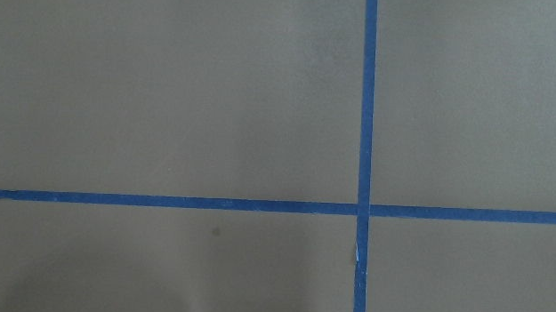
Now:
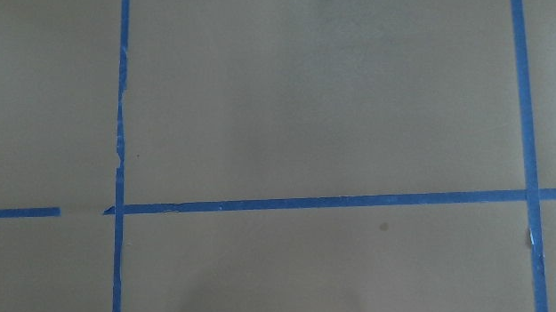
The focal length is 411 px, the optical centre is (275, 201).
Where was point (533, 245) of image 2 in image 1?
[357, 262]
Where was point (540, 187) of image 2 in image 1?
[371, 202]
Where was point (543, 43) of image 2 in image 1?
[392, 55]
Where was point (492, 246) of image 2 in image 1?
[318, 260]
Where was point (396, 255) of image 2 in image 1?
[224, 262]
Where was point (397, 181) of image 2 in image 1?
[234, 185]
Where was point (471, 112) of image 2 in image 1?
[313, 120]
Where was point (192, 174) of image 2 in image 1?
[30, 161]
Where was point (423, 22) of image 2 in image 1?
[277, 22]
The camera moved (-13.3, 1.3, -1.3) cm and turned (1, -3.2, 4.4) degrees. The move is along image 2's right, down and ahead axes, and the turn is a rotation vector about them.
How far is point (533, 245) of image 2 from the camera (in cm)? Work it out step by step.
In image 1: (357, 262)
Lens distortion: small
With the camera's turn undone = (357, 262) rotated by (-1, 3.2, -4.4) degrees = (386, 263)
Shift in x = 386 - 533 = -147 px
Pixels from centre = 386 - 275 = 111 px
Depth = (focal length * move right - pixels from centre * move ahead) / shift = (411 * (-13.3) - 111 * (-1.3)) / (-147) = (-5466.3 - (-144.3)) / (-147) = -5322 / (-147) = 36.2 cm
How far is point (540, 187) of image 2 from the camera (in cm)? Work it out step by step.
In image 1: (371, 202)
Lens distortion: small
With the camera's turn undone = (371, 202) rotated by (-1, 3.2, -4.4) degrees = (396, 201)
Shift in x = 396 - 540 = -144 px
Pixels from centre = 396 - 275 = 121 px
Depth = (focal length * move right - pixels from centre * move ahead) / shift = (411 * (-13.3) - 121 * (-1.3)) / (-144) = (-5466.3 - (-157.3)) / (-144) = -5309 / (-144) = 36.9 cm
